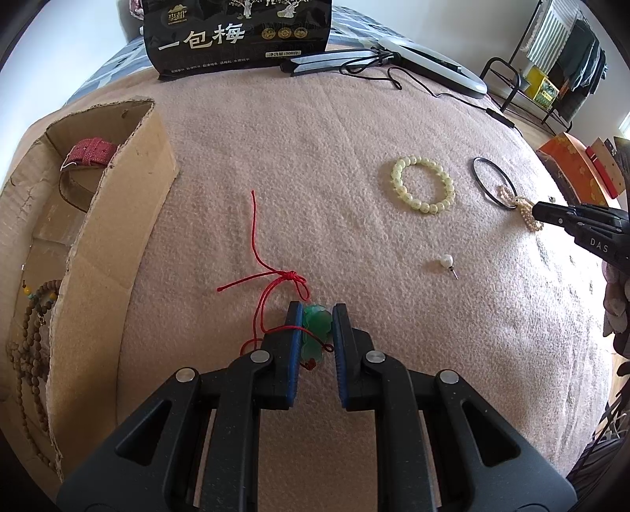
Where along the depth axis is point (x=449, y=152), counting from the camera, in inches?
I'd estimate 8.3 inches.
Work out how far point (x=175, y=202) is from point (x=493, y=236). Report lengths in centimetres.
About 24.9 centimetres apart.
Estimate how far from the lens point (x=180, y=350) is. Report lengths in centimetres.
10.5 centimetres or so.
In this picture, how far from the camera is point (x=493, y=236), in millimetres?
Estimated at 167 millimetres.
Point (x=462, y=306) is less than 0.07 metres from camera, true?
No
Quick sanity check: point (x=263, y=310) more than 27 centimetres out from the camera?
No
